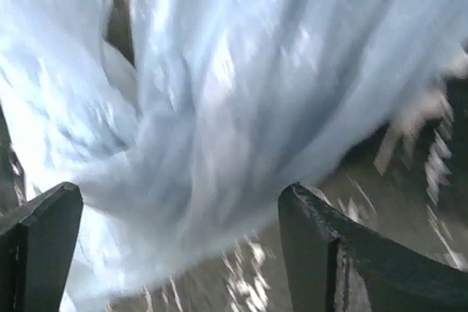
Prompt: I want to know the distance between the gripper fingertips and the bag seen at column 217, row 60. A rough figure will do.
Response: 0.04 m

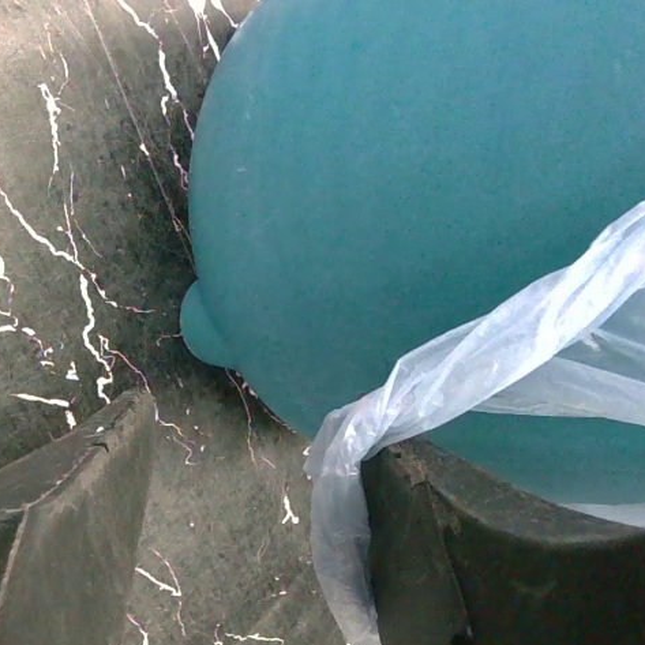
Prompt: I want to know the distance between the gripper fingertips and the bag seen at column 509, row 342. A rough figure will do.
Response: 0.07 m

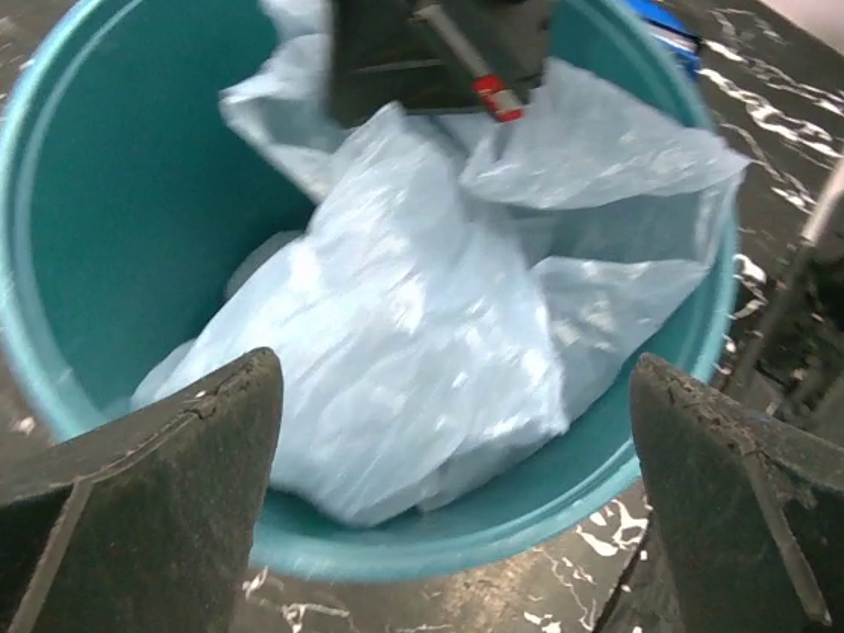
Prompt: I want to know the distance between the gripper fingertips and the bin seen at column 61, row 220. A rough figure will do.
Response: 0.16 m

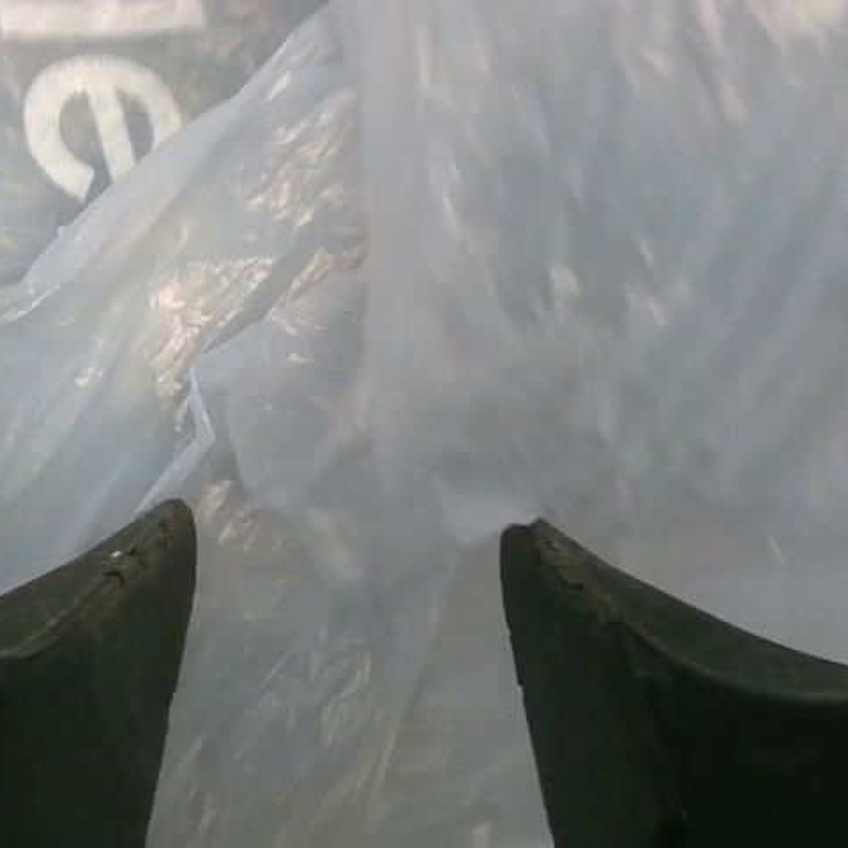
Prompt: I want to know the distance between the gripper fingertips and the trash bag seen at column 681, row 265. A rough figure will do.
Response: 0.10 m

